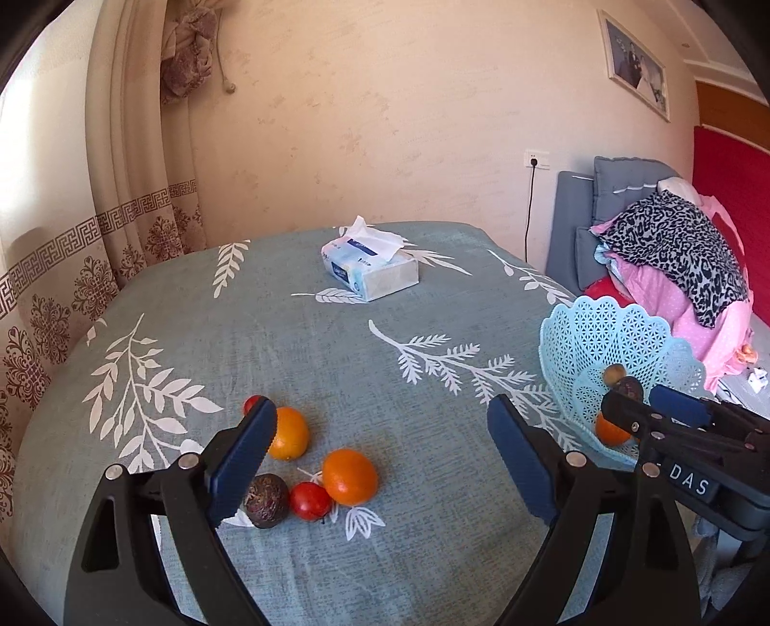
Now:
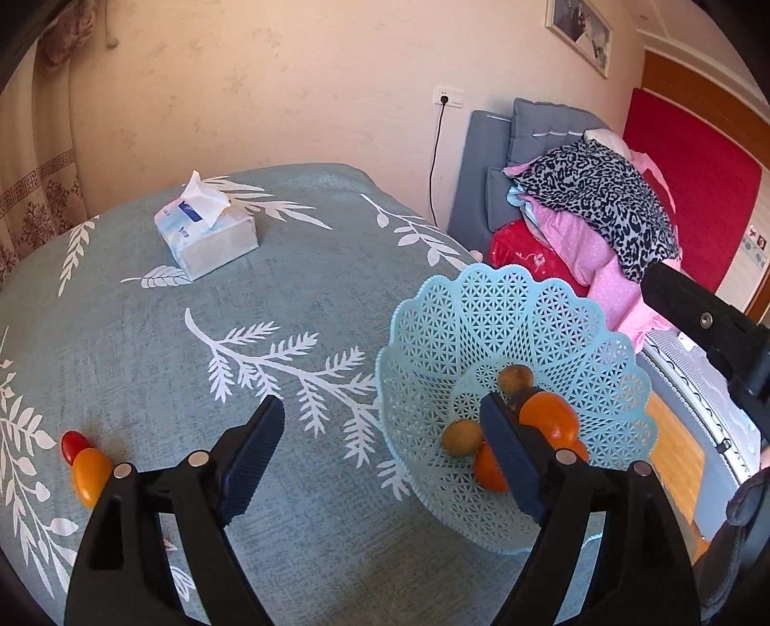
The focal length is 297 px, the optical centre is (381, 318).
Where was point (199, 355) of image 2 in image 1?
[388, 352]
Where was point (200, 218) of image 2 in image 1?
[375, 253]
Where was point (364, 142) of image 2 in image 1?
[467, 204]
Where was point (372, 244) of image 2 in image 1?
[505, 288]
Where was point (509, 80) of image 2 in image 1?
[587, 138]
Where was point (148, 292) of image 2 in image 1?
[325, 305]
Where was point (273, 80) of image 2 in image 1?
[385, 141]
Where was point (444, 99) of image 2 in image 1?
[534, 162]
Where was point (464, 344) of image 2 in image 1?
[578, 354]
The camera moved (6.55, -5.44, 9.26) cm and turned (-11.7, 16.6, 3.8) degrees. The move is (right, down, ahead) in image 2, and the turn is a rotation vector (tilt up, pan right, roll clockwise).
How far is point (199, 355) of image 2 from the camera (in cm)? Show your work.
In image 1: (388, 352)
Lens distortion: too large to triangulate
Estimated depth ≈ 20.6 cm
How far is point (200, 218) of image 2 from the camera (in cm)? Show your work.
In image 1: (375, 253)
Lens distortion: too large to triangulate
Estimated depth ≈ 25.6 cm
